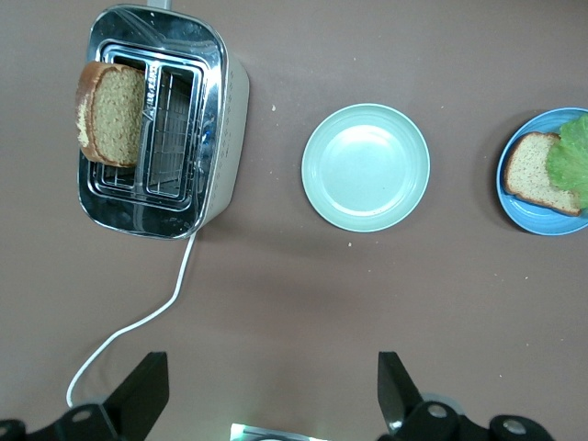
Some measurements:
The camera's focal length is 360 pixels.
Is the spot at pixel x=9, y=243 nearer to the point the photo was taken from than the spot at pixel x=125, y=154? Return a boolean.
Answer:
false
Work out how far the spot at pixel x=109, y=414 is from the camera's viewpoint. (in cm)
Answer:
10.9 cm
Camera distance of the toaster at x=221, y=120? (in cm)
Answer:
39.7 cm
Please verify whether the lens is less than 140 cm from the spot at pixel x=300, y=286. Return a boolean.
Answer:
true
Please determine how far apart the spot at pixel x=390, y=75 and the toaster at x=221, y=120 are. (in cm)
Answer:
29.9 cm
